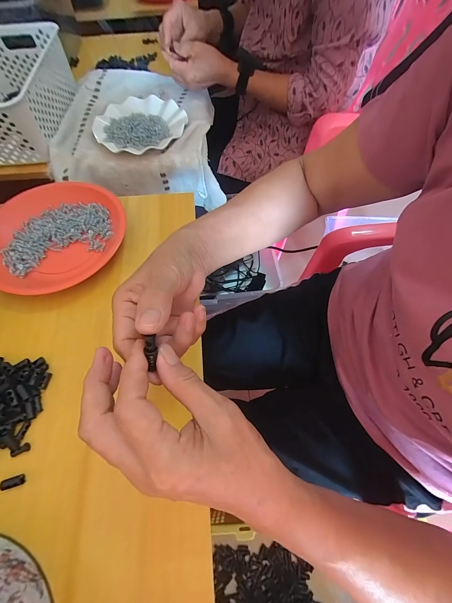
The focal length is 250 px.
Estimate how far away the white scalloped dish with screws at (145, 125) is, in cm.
52.7
